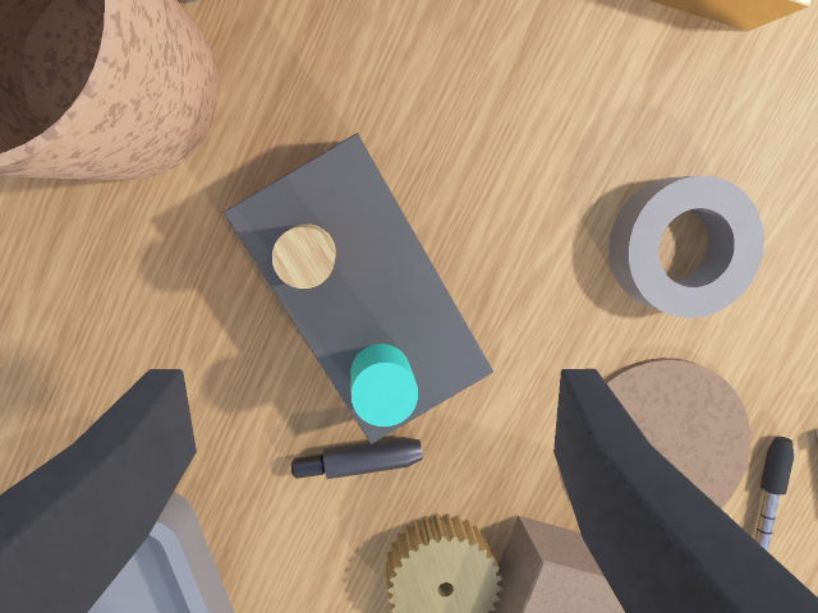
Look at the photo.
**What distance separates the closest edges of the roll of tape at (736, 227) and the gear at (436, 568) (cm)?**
12

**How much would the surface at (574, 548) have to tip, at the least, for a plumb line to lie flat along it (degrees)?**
0

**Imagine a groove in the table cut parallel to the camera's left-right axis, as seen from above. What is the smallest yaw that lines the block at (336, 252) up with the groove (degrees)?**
60

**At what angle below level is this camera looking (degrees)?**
78

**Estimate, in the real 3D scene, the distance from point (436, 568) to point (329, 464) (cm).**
6

